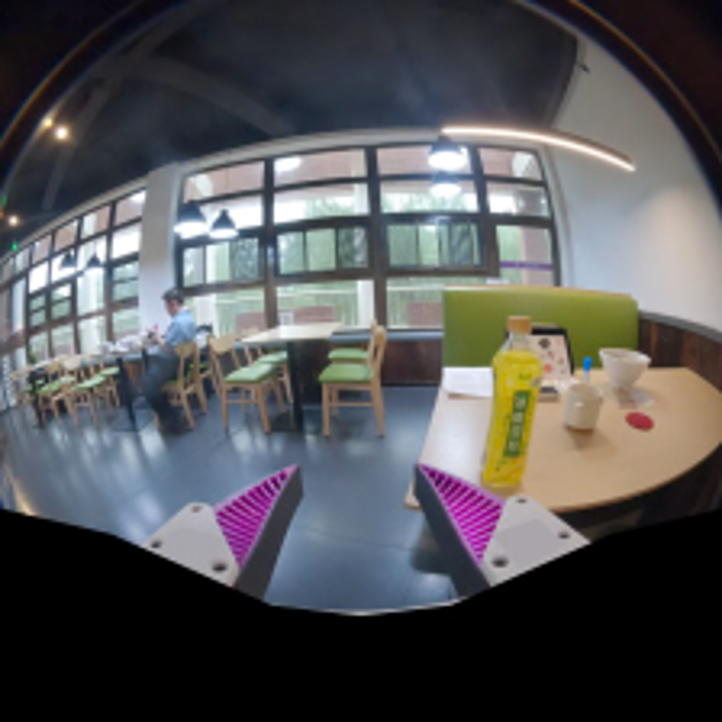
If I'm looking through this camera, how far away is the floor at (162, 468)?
4.9 ft
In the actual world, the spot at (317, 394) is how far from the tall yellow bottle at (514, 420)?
9.2 ft
